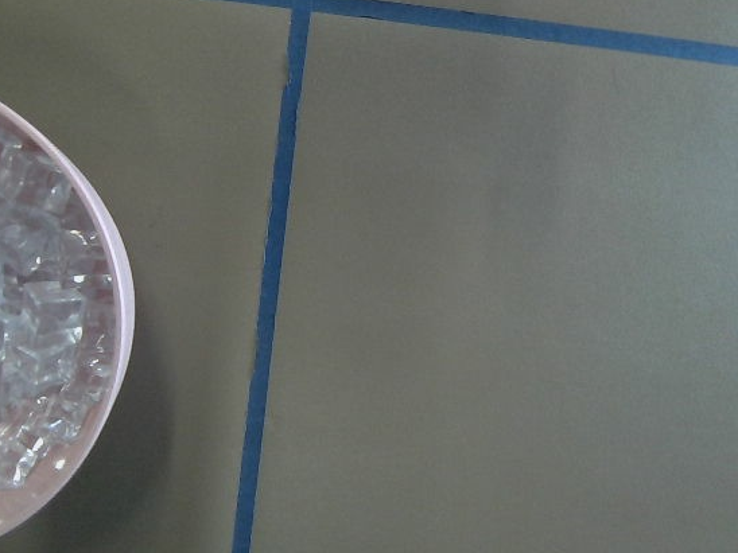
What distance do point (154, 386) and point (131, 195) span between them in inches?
4.16

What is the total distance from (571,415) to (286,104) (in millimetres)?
235

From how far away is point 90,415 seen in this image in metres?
0.283

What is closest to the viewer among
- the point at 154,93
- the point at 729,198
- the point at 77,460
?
the point at 77,460

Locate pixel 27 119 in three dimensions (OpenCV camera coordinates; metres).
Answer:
(-0.183, -0.084, 0.327)

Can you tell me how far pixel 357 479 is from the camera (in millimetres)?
352

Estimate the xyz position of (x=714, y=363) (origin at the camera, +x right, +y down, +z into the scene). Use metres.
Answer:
(0.195, 0.050, 0.358)

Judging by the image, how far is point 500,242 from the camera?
34.6 cm

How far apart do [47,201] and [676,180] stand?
12.71 inches

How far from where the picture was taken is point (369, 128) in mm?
337

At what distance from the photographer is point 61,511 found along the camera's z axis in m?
0.344

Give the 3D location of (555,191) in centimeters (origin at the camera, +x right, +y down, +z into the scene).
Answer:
(10.2, -4.7, 34.5)

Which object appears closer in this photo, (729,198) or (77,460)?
(77,460)

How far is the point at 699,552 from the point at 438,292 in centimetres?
21.6

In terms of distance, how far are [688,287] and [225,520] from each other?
0.955 feet

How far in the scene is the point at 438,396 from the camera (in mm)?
351

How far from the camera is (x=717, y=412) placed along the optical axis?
0.360 meters

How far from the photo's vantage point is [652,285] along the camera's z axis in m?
0.352

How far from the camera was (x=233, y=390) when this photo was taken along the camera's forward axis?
0.344 metres

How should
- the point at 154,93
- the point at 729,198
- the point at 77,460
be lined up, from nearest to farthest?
the point at 77,460
the point at 154,93
the point at 729,198

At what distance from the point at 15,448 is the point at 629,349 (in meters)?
0.322
